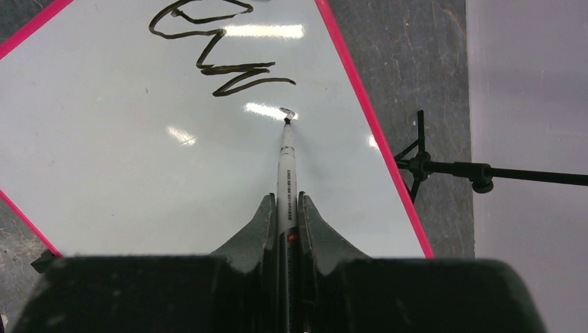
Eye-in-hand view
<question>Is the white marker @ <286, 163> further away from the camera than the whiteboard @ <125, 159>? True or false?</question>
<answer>False.</answer>
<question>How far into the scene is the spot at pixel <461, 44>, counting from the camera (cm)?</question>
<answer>Approx. 53.7 centimetres.</answer>
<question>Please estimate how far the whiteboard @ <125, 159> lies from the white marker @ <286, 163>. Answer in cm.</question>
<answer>Approx. 13.0 centimetres.</answer>
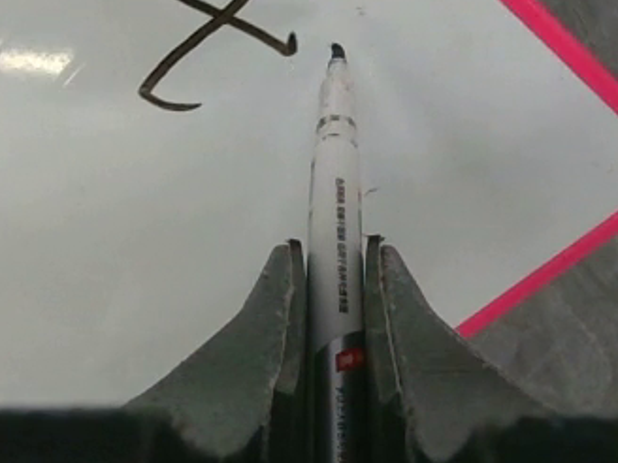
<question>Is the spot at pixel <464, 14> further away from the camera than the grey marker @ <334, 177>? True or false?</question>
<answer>True.</answer>
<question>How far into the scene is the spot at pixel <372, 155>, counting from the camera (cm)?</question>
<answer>Approx. 22.6 centimetres.</answer>
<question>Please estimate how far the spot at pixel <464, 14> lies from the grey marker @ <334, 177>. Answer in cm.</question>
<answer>Approx. 7.3 centimetres.</answer>
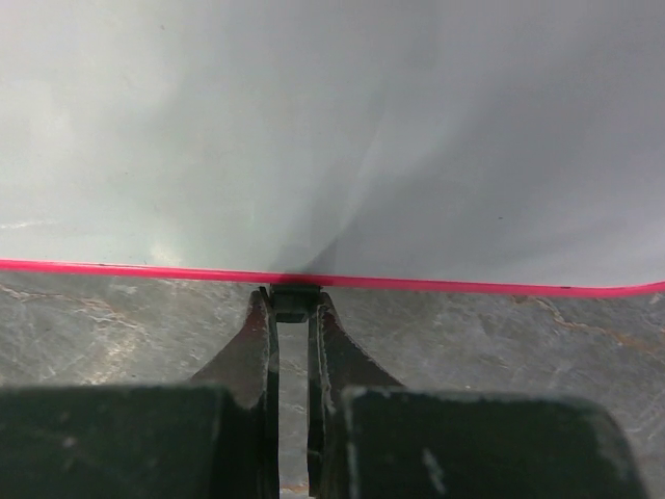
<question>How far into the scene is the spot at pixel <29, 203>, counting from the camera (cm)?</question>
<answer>Approx. 14.3 centimetres.</answer>
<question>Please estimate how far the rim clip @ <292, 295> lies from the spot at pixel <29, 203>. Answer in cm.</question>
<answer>Approx. 9.4 centimetres.</answer>
